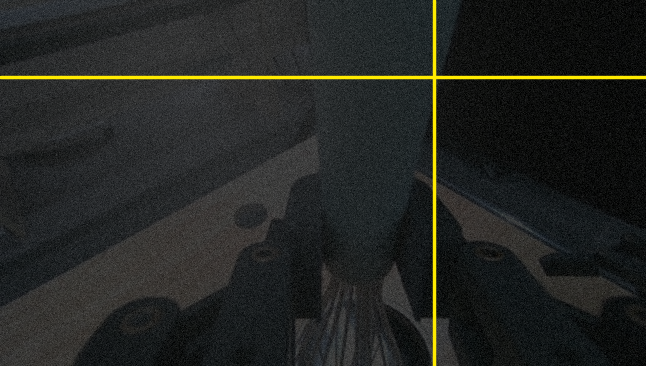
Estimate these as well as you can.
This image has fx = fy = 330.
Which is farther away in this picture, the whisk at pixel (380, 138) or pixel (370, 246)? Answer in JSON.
{"result": "pixel (370, 246)"}
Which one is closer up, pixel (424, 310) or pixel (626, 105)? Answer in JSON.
{"result": "pixel (424, 310)"}
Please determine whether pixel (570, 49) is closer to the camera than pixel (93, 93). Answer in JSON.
{"result": true}
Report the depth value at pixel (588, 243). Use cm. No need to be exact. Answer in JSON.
{"result_cm": 111}
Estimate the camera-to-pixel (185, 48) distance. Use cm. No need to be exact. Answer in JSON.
{"result_cm": 125}
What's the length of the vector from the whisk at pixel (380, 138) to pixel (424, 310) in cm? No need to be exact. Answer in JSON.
{"result_cm": 5}
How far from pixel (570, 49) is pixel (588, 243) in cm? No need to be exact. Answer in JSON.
{"result_cm": 65}
